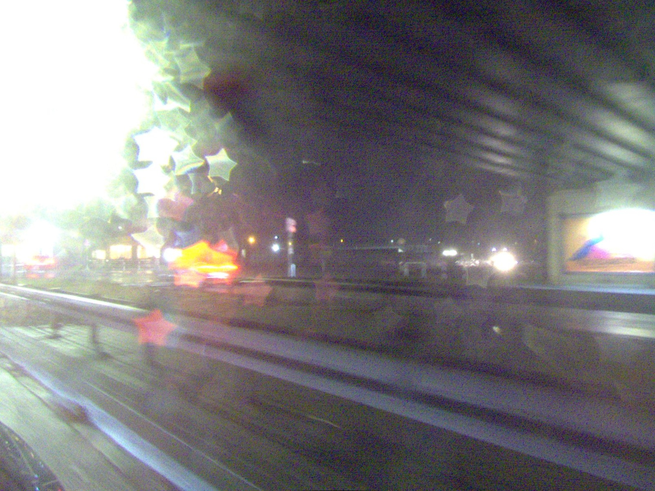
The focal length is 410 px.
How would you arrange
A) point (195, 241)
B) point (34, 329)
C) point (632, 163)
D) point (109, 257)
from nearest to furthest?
point (34, 329) → point (632, 163) → point (195, 241) → point (109, 257)

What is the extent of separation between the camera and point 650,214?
17.5m

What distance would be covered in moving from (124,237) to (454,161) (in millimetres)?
48311

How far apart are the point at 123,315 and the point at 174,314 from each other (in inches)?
45.3

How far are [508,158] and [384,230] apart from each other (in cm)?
1567

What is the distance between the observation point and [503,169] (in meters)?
16.3

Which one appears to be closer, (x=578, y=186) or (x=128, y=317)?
(x=128, y=317)

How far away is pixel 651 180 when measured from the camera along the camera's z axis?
1827 centimetres

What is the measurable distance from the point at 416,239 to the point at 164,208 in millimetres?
33705

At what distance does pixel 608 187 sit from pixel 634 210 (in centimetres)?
155

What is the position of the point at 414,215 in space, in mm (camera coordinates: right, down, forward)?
(6369, -2128, 29703)

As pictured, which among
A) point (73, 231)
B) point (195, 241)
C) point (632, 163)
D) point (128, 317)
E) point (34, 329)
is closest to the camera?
point (34, 329)

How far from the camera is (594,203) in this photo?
62.5ft

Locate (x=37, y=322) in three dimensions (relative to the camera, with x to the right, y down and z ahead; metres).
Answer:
(-6.02, 1.56, 8.69)

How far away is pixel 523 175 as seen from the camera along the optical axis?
57.0 feet

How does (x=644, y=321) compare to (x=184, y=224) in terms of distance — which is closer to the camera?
(x=644, y=321)

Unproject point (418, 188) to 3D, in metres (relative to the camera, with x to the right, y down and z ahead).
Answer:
(6.61, -4.00, 29.30)

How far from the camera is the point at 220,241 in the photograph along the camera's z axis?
53.4 meters

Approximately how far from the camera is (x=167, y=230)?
50.2 metres

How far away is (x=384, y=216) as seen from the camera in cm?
3002

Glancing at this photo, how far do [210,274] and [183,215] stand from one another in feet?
111

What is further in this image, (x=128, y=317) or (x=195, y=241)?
(x=195, y=241)

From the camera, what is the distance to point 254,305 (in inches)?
452
